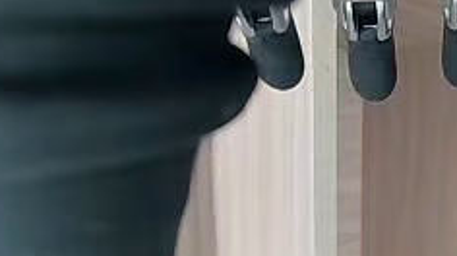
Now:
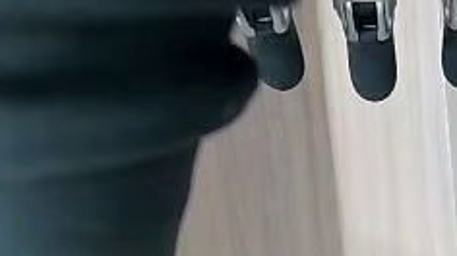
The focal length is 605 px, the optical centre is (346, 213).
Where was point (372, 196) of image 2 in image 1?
out of view
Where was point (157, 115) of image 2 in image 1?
on the gripper
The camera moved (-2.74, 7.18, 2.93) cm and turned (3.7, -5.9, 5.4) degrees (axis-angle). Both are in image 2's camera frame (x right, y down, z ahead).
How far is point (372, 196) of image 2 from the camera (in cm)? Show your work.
Same point in image 1: out of view, so can't triangulate
Depth by eye ≈ 36.0 cm
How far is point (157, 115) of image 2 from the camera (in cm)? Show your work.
Same point in image 1: it moves with the camera, so can't triangulate
Depth by eye ≈ 5.3 cm
